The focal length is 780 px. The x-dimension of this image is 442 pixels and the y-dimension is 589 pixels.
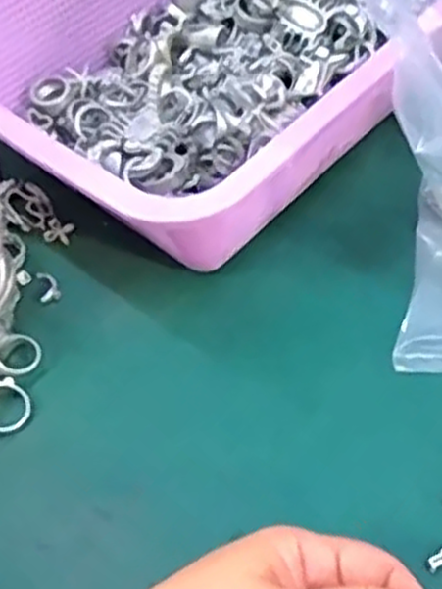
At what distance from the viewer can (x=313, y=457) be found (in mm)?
339

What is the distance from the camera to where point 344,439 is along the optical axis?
1.122ft

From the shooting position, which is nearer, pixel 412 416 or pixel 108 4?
pixel 412 416

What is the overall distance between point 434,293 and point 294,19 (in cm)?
18.8

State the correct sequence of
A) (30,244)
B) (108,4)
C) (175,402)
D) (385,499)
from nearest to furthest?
(385,499) → (175,402) → (30,244) → (108,4)

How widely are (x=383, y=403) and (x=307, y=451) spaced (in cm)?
4.1

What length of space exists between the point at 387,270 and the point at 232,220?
0.086 meters

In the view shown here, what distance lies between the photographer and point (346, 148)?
1.406 feet

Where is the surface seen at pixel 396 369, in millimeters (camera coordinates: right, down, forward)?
(81, 35, 352)

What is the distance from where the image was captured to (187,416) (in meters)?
0.360

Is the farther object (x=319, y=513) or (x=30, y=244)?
(x=30, y=244)

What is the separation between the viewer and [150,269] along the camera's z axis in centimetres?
41.3

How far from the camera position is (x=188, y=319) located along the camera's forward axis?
389mm

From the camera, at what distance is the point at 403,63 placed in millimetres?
358

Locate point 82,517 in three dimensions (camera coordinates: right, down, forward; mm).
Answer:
(-59, 97, 337)

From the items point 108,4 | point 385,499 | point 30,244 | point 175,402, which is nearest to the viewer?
point 385,499

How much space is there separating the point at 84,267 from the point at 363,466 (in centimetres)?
18.3

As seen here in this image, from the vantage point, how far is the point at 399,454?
1.091 feet

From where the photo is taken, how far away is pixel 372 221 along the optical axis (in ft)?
1.330

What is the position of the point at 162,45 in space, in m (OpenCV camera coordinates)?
(-0.033, -0.145, 0.466)

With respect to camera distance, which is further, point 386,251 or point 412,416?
point 386,251

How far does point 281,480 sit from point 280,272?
0.372 ft

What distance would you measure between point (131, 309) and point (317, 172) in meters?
0.124
